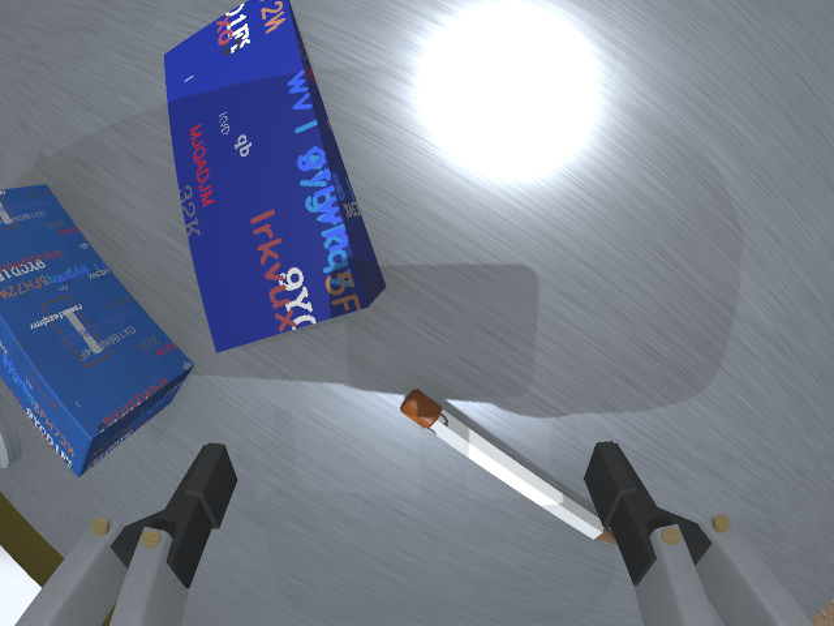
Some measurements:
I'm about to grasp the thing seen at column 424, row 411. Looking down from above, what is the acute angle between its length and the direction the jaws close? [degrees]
37 degrees
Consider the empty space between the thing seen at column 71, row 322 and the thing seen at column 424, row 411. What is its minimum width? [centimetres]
9.5 cm
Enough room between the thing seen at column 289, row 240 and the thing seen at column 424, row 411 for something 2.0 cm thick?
yes
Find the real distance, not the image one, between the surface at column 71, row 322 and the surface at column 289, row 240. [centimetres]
10.1 cm
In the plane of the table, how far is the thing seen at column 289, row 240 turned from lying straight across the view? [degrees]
71 degrees
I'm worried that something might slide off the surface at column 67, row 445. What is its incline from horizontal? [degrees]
0 degrees
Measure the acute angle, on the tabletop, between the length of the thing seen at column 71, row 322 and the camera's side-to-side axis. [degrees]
43 degrees
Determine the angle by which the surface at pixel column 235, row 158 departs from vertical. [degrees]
78 degrees
